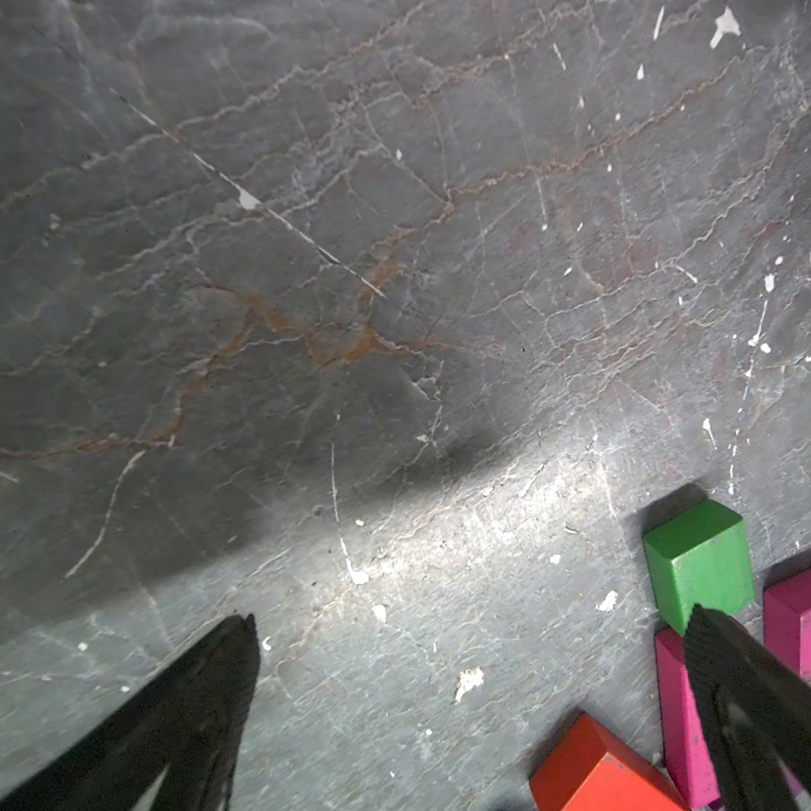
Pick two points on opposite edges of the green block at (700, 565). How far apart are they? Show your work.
Real span ≈ 3.2 cm
Endpoints: (651, 576), (748, 555)
Span in pixels = √((748 - 651)² + (576 - 555)²) = 99 px
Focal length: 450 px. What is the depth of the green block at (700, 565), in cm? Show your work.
Depth = focal length × real span / span in pixels = 450 × 3.2 / 99 = 14.5 cm
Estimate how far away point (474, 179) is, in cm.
11.8
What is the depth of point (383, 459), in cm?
12.3
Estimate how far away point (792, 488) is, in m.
0.172
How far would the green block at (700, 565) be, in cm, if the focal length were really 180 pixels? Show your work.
Depth = focal length × real span / span in pixels = 180 × 3.2 / 99 = 5.8 cm
